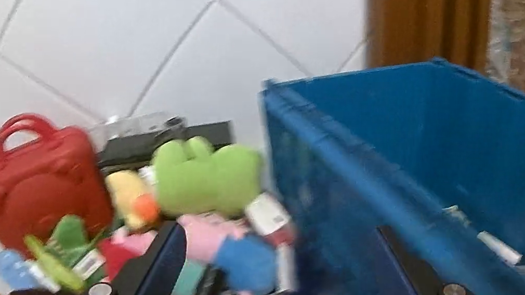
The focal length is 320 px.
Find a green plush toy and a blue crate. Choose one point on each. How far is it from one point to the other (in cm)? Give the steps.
Green plush toy: pixel (198, 178), depth ~ 52.2 cm
Blue crate: pixel (331, 166), depth ~ 32.6 cm
Gap in the image plane ~ 18.9 cm
Depth gap = 52.2 - 32.6 = 19.6 cm
Distance = sqrt(gap in the image plane**2 + depth gap**2) = sqrt(18.9**2 + 19.6**2) = 27.2 cm
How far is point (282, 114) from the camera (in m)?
0.44
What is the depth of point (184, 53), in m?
0.78
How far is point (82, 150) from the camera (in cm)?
55.6
